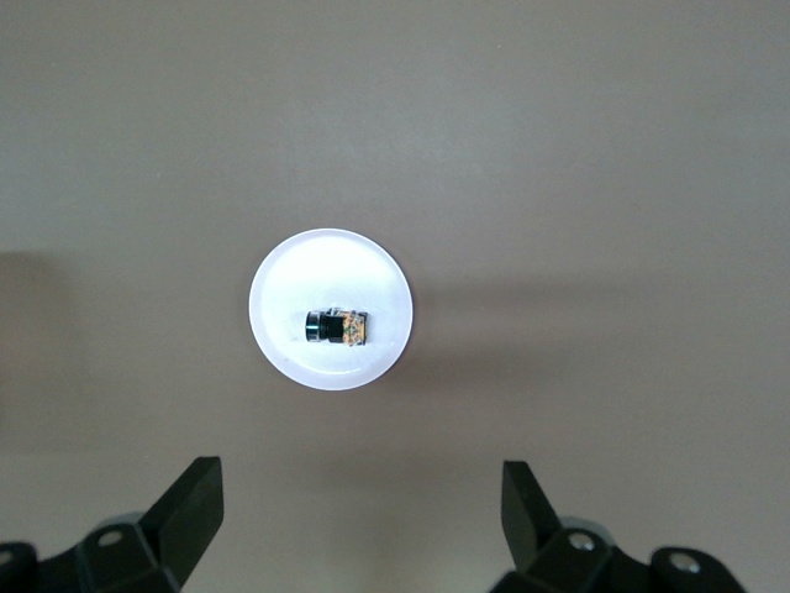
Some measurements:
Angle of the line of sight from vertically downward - 11 deg
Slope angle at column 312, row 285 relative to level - 3 deg
